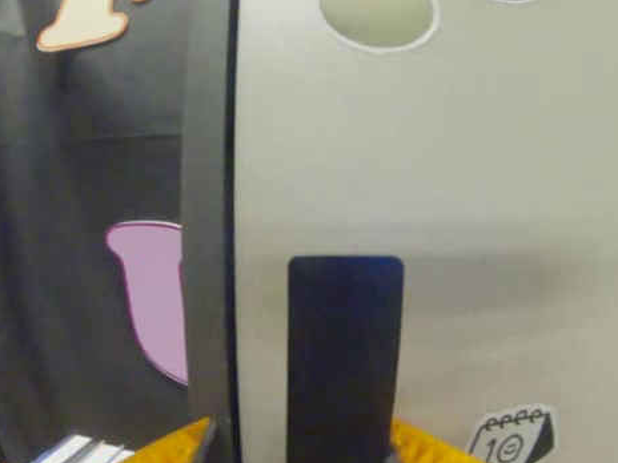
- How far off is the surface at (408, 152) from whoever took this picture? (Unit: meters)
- Estimated at 0.140 m.
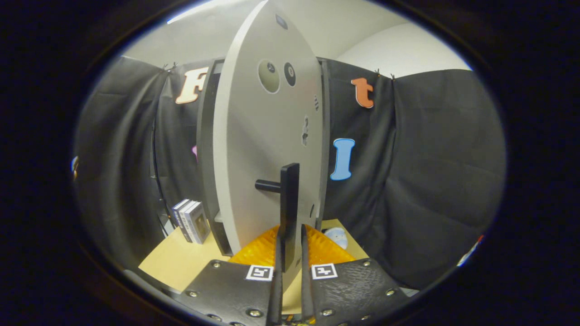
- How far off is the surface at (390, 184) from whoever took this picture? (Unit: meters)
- Estimated at 0.923 m.
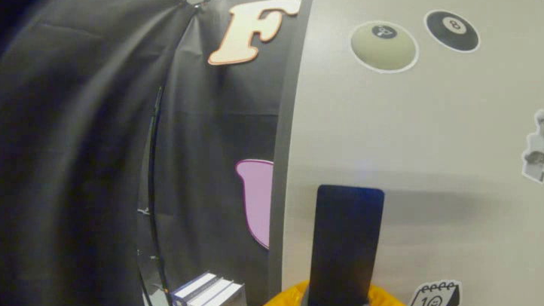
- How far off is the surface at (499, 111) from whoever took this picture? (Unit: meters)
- Estimated at 0.108 m.
